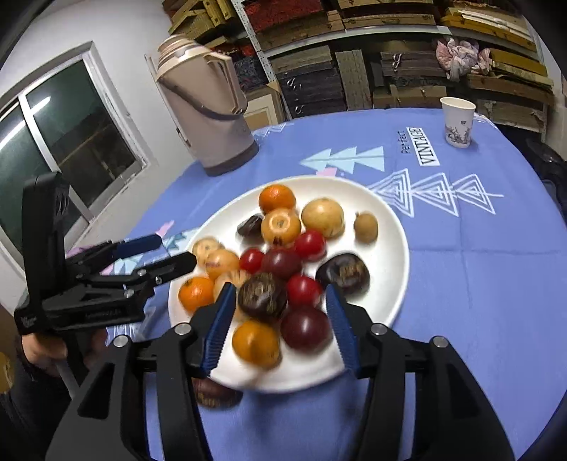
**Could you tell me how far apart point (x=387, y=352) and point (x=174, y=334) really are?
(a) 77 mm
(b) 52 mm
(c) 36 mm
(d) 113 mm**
(a)

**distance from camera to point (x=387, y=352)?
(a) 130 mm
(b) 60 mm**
(b)

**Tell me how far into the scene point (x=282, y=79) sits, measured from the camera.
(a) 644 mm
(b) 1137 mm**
(b)

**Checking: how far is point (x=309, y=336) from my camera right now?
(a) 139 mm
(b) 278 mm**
(a)

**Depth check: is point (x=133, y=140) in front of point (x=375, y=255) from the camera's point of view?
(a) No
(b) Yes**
(a)

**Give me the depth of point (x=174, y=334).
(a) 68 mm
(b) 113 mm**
(a)

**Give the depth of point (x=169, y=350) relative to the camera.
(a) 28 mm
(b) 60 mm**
(b)

